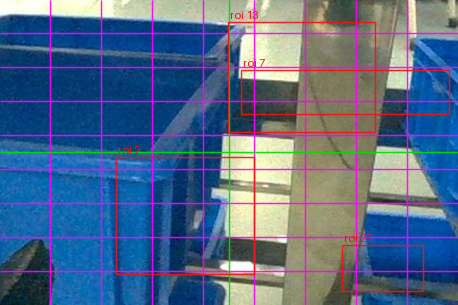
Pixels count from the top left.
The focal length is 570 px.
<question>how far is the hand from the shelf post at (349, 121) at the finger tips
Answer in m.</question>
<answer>Close to 0.165 m.</answer>
